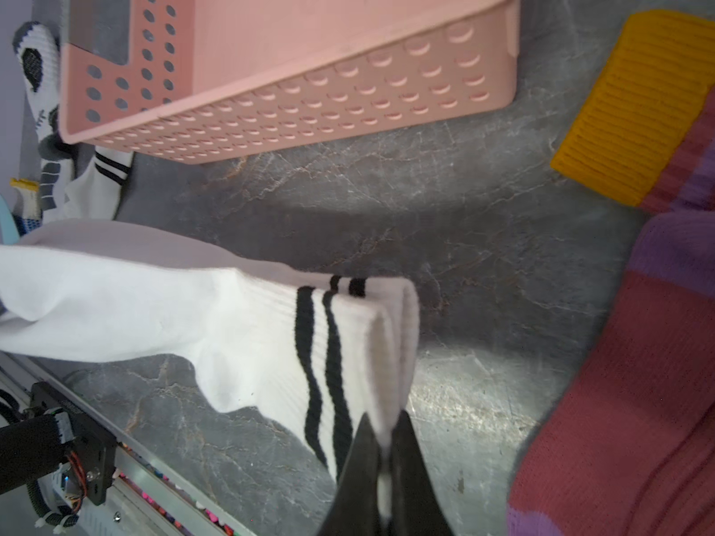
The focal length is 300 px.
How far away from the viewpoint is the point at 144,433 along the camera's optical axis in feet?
1.048

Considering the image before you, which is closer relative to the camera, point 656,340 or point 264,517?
point 656,340

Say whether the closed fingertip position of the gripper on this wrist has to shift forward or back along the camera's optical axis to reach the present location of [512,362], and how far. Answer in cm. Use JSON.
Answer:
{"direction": "forward", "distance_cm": 5.6}

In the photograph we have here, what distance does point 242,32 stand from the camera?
24.9 centimetres

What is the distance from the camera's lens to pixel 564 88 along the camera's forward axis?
0.139m

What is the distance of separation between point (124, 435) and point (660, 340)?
45.2 cm

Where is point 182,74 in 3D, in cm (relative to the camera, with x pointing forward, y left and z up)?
(27.4, 15.3, 16.0)

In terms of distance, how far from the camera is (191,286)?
0.159 metres

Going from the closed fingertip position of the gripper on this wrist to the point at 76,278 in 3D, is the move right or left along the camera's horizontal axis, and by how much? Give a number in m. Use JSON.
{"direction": "left", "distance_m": 0.152}

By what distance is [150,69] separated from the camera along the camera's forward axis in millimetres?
255

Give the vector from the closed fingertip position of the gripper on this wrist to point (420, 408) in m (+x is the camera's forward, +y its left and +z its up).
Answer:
(0.080, -0.030, -0.029)

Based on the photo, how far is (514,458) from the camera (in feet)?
0.498

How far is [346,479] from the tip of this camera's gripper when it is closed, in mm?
30

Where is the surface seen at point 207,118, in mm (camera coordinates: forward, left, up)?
(170, 81, 77)

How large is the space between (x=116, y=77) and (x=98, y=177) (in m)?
0.161

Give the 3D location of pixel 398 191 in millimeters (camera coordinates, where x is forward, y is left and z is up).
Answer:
(183, -26, 44)

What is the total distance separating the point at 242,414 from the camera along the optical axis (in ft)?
0.820

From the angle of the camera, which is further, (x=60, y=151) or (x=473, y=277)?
(x=60, y=151)

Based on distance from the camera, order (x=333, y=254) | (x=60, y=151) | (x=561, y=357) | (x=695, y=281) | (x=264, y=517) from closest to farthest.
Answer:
(x=695, y=281), (x=561, y=357), (x=333, y=254), (x=264, y=517), (x=60, y=151)

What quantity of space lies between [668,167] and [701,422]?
97 mm

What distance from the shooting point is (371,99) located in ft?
0.467

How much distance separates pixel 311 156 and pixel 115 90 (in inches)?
6.24

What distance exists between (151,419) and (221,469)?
0.340 ft

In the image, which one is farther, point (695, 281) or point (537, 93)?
point (537, 93)

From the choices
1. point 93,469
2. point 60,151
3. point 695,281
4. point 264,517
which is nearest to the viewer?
point 695,281

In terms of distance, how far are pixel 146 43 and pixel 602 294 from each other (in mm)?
356

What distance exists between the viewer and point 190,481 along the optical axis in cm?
28.2
